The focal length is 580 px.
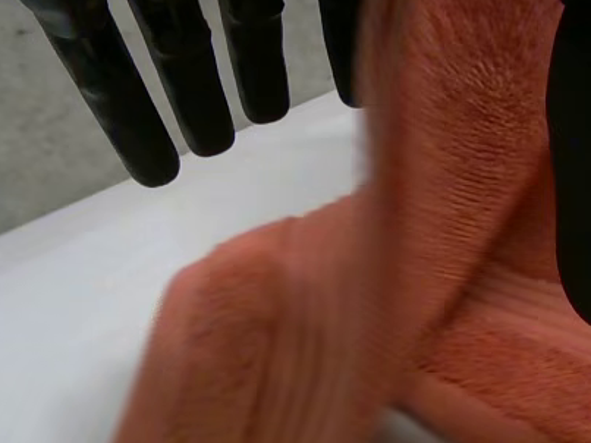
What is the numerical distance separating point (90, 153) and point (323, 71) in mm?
343

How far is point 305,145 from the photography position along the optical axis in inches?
20.57

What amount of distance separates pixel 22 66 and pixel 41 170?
0.101 m

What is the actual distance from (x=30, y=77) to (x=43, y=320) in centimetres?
36.1

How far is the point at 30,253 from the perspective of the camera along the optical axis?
474 millimetres

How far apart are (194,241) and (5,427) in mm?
157

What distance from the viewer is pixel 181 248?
356 millimetres

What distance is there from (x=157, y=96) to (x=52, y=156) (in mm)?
133

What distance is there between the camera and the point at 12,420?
0.776 feet

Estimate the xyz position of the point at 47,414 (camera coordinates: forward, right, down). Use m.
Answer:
(0.235, -0.099, 0.078)

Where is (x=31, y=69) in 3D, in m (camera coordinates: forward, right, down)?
(0.600, -0.257, -0.148)

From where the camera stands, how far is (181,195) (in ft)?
1.618

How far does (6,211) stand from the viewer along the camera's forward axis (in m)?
0.596

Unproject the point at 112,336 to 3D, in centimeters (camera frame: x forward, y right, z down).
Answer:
(27.6, -8.5, 5.4)

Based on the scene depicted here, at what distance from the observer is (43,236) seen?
1.684ft

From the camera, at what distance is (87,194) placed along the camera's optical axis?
640 mm

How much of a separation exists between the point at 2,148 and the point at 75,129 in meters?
0.072

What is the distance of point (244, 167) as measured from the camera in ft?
1.695
